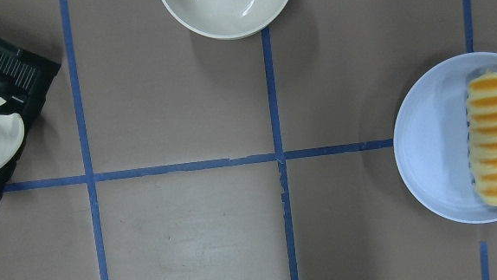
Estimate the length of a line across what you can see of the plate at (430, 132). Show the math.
Real size ≈ 19.7 cm
Edge pixels: (464, 54), (464, 222)
Apparent size = 222 − 54 = 168 px
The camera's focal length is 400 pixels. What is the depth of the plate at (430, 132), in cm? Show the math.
Depth = focal length × real size / apparent size = 400 × 19.7 / 168 = 46.9 cm
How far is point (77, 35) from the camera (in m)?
0.491
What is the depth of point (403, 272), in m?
0.510
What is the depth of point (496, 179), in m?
0.460
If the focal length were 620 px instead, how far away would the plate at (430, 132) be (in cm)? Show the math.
Depth = focal length × real size / apparent size = 620 × 19.7 / 168 = 72.7 cm
